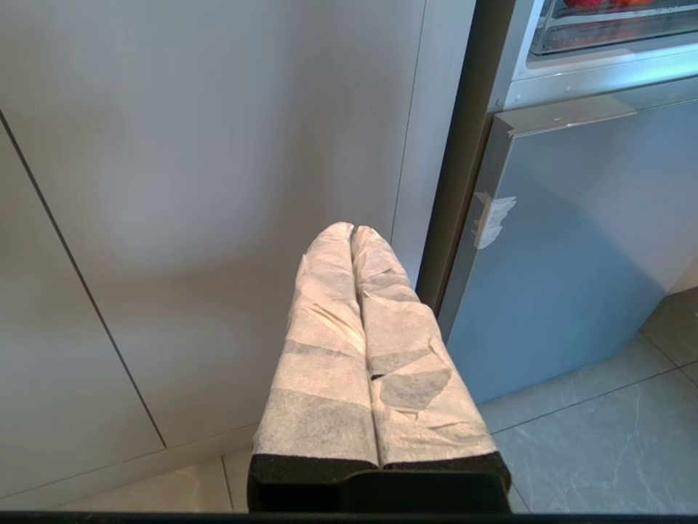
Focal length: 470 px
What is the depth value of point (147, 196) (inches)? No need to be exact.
approximately 21 in
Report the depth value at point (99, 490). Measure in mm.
approximately 983 mm
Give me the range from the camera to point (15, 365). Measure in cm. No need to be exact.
approximately 63 cm
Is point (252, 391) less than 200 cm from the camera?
yes
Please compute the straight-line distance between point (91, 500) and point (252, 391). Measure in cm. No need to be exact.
approximately 46 cm
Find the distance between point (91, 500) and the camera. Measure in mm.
approximately 986 mm
